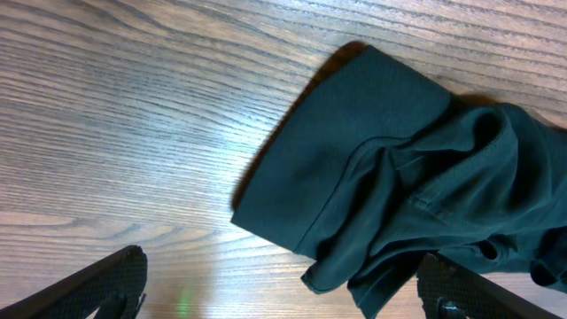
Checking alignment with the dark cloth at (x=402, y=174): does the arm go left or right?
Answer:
right
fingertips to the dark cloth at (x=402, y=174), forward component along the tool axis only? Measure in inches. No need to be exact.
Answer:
5
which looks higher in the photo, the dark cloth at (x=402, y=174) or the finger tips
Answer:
the dark cloth at (x=402, y=174)
